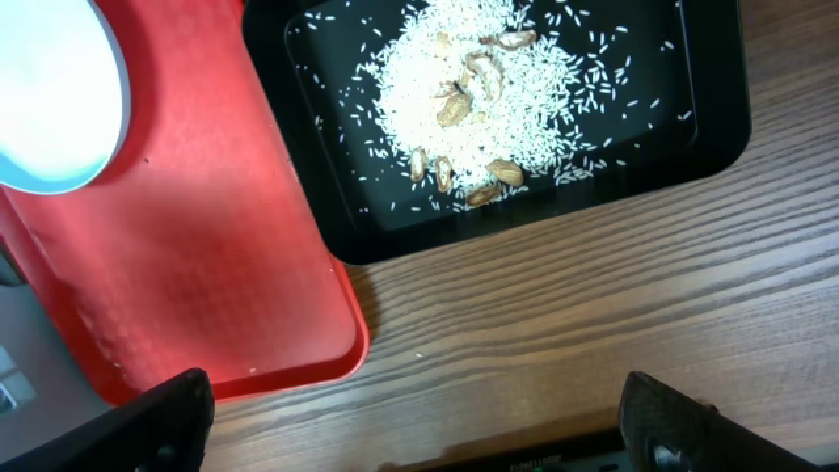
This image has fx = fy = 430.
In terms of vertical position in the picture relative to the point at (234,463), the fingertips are further up.
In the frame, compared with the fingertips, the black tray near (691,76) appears higher.
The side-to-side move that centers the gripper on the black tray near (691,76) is 17.2 cm to the right.
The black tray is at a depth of 26.5 cm.
